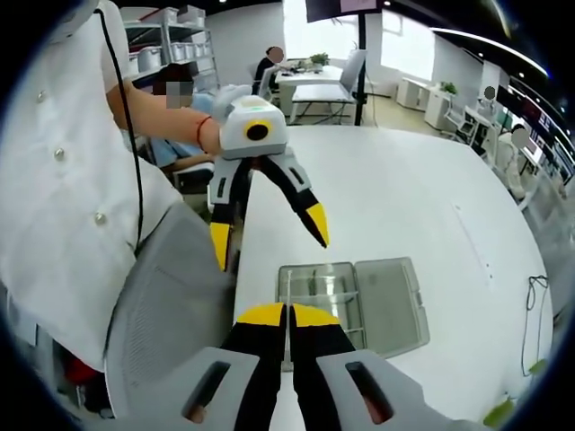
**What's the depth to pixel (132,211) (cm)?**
16.1 centimetres

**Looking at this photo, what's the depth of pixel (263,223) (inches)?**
15.8 inches

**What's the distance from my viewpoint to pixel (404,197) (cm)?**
42.8 centimetres

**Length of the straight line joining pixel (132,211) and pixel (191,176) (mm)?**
874 millimetres

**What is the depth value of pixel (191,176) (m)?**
0.928 metres

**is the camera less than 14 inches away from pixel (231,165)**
Yep

